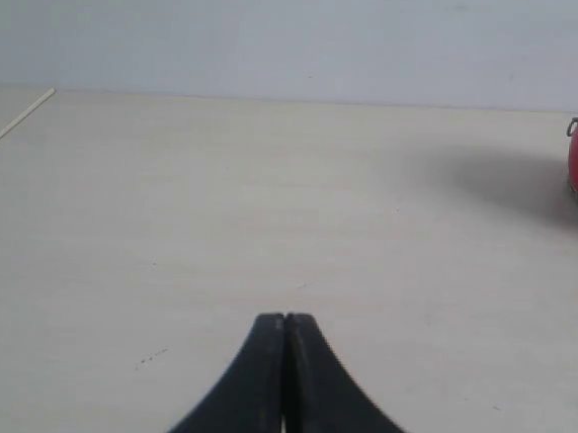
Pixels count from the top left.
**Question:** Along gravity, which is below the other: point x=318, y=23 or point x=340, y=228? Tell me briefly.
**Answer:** Point x=340, y=228 is lower.

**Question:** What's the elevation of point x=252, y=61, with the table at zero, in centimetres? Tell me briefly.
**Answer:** Its height is 5.2 centimeters.

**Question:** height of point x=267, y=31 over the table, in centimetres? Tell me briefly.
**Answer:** Its height is 9.1 centimeters.

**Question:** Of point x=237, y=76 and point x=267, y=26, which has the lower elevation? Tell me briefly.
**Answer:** Point x=237, y=76 is lower.

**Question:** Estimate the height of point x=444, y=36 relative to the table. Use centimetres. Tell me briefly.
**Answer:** Its height is 9.1 centimeters.

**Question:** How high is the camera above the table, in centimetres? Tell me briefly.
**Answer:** The camera is at 26.9 centimeters.

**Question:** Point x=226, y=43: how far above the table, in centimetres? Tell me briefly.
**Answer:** It's 7.4 centimeters up.

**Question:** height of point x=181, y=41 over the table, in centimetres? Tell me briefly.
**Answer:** It's 7.5 centimeters up.

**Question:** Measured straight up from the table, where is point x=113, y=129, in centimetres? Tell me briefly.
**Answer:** It's 0.0 centimeters up.

